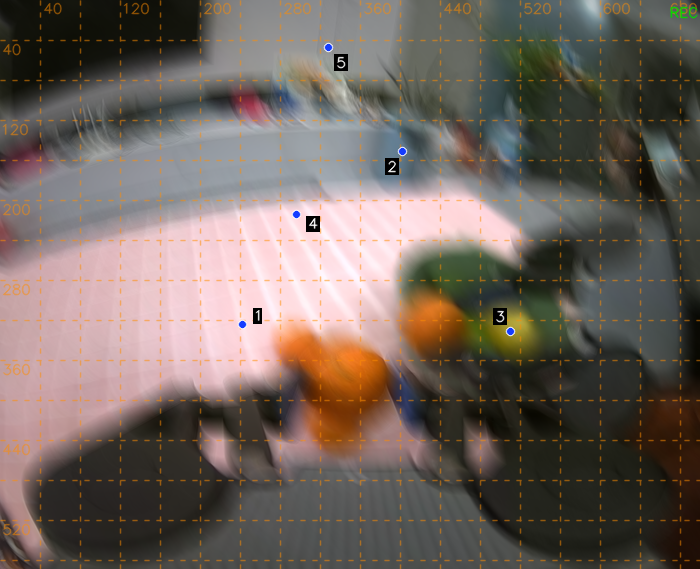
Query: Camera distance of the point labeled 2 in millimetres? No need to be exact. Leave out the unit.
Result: 1542
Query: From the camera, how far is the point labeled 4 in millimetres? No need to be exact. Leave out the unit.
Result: 549
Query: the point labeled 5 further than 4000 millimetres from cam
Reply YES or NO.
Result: NO
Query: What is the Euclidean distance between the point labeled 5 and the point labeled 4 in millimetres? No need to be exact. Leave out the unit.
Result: 1582
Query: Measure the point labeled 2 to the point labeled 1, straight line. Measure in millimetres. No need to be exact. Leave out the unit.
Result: 1441
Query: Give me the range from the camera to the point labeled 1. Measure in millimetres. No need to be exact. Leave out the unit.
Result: 350
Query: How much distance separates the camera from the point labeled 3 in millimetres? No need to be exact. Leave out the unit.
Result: 311
